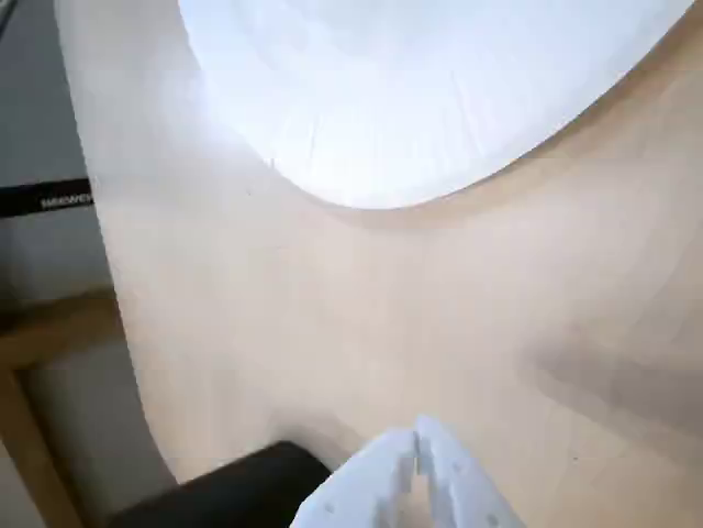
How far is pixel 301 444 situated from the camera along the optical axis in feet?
0.730

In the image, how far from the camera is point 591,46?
2.98 inches

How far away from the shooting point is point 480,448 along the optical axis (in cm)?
13.9

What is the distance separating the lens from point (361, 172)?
0.427 ft

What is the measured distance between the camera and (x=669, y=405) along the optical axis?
3.68 inches

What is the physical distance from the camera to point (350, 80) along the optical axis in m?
0.126

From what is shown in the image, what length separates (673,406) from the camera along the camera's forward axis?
0.304 feet

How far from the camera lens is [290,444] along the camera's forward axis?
0.227 metres

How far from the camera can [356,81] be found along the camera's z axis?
4.90 inches
